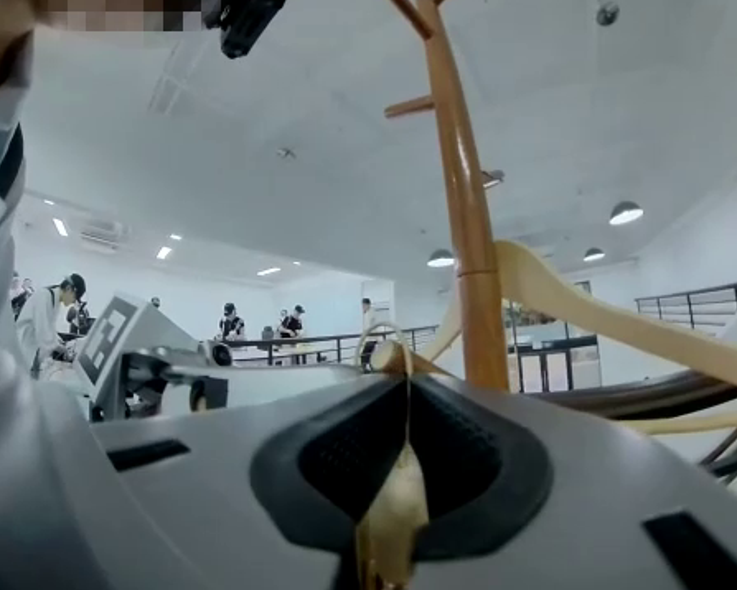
The point at [619, 150] has a depth from the camera of 7 ft.
Of the pair the pole at [467, 223] and the point at [478, 116], the one farther out is the point at [478, 116].
The estimated depth of the point at [312, 134] from the camera is 9 ft.
Seen from the camera, of the point at [465, 27] and the point at [469, 53] the further one is the point at [469, 53].
